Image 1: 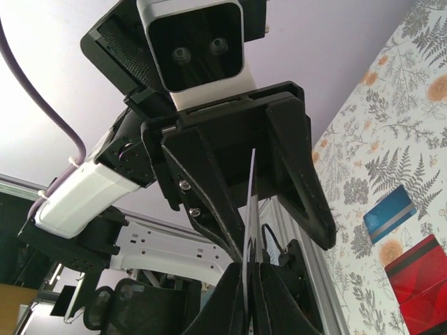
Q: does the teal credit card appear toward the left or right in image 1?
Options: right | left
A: right
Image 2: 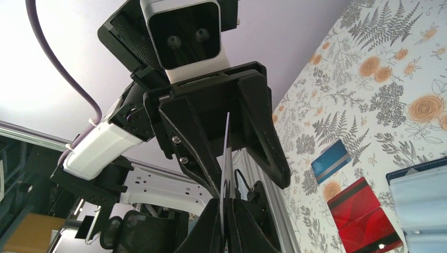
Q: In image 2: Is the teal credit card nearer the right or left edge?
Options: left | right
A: right
